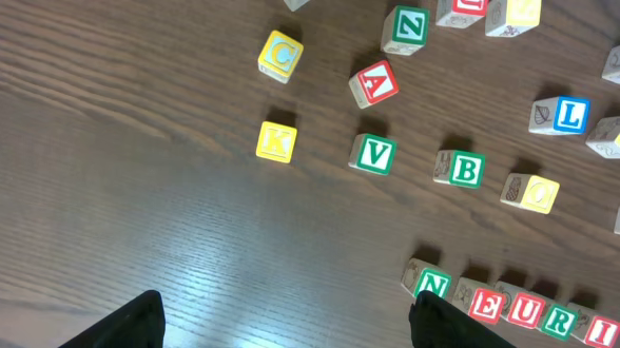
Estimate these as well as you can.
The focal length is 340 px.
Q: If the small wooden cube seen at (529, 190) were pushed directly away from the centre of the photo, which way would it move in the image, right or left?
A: right
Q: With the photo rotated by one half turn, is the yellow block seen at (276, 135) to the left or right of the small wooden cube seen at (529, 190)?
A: right
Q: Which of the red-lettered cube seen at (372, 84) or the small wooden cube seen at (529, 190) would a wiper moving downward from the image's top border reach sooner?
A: the red-lettered cube
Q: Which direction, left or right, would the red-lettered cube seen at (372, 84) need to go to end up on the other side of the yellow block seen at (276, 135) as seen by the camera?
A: left
